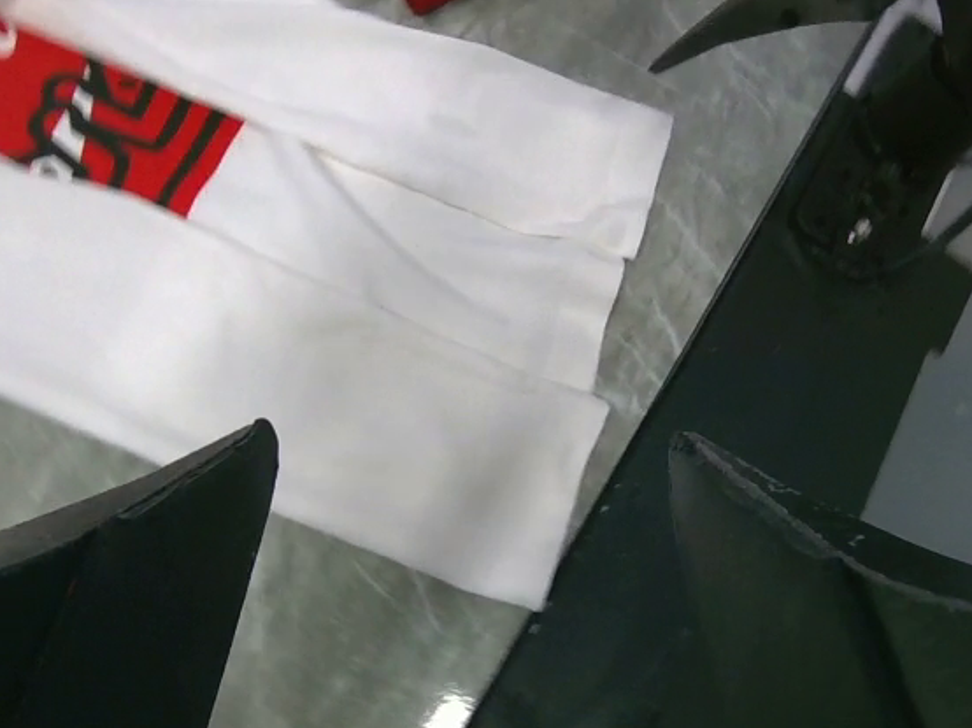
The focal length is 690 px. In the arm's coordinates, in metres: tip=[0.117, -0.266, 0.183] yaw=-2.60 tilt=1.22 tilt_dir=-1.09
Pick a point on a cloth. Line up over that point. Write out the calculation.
Cloth: pixel (318, 218)
Spot straight below the gripper: (427, 527)
Offset right in the image: about -0.062 m
Offset up in the image: about 0.152 m
Image right, in the arm's axes = (cos(yaw), sin(yaw)) = (cos(-2.60), sin(-2.60)) = (-0.857, -0.516)
Image up, in the arm's axes = (-sin(yaw), cos(yaw)) = (0.516, -0.857)
Move = offset right * image right + offset up * image up = -0.062 * (-0.857, -0.516) + 0.152 * (0.516, -0.857) = (0.132, -0.098) m
Target = tip + move = (0.117, -0.266) + (0.132, -0.098) = (0.249, -0.364) m
Distance to move = sqrt(0.132^2 + (-0.098)^2) = 0.164 m
Already lined up (within 0.02 m)? 0.164 >= 0.02, so no
